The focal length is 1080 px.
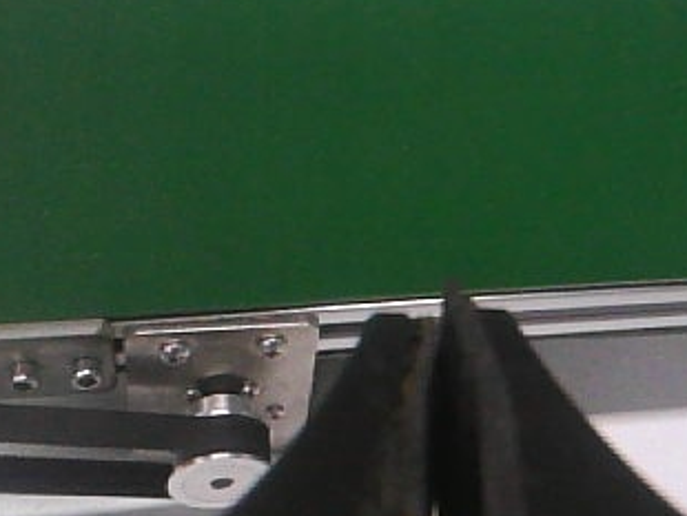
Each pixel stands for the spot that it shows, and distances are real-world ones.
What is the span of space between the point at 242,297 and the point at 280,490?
207 millimetres

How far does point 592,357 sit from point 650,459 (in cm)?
3.7

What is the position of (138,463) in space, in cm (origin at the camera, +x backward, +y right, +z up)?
(-30.0, -5.3, -5.3)

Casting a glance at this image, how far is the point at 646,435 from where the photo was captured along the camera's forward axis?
1.150 ft

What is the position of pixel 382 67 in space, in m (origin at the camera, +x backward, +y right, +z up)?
(-0.346, 0.012, 0.061)

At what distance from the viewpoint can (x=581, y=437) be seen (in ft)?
0.297

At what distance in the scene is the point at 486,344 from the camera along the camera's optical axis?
11.1cm

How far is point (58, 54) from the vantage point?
341mm

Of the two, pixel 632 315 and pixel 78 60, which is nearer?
pixel 632 315

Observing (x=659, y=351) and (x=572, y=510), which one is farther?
(x=659, y=351)

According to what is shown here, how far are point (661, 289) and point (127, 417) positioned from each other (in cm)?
14.8

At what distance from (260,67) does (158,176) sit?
0.053m

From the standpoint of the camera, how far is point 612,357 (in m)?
0.364

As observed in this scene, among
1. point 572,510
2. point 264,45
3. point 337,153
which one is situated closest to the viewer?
point 572,510

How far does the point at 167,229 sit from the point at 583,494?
9.15 inches

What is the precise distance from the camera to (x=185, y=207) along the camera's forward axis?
308 millimetres

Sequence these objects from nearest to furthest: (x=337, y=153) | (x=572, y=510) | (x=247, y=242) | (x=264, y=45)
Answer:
(x=572, y=510), (x=247, y=242), (x=337, y=153), (x=264, y=45)

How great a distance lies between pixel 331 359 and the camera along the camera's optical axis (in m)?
0.320

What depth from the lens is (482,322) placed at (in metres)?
0.118

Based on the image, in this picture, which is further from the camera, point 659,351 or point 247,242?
point 659,351

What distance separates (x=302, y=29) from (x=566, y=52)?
89mm

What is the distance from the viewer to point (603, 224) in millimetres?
312

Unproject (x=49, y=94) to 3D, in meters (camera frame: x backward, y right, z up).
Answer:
(-0.330, -0.087, 0.049)
